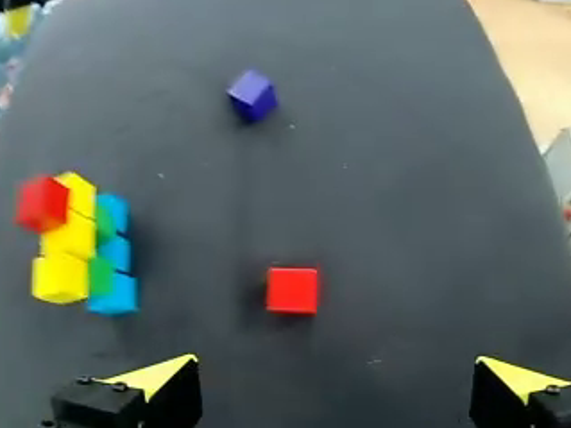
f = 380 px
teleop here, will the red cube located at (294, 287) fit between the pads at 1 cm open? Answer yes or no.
No.
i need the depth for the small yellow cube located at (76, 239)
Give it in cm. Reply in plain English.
The camera is separated from the small yellow cube located at (76, 239) by 23.1 cm.
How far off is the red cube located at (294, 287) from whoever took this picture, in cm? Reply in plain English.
Along the camera's viewing axis, the red cube located at (294, 287) is 25.6 cm out.
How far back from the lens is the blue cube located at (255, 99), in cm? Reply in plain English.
The camera is separated from the blue cube located at (255, 99) by 31.0 cm.
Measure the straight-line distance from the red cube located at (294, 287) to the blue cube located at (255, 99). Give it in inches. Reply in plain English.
The direct distance between the red cube located at (294, 287) and the blue cube located at (255, 99) works out to 6.6 in.
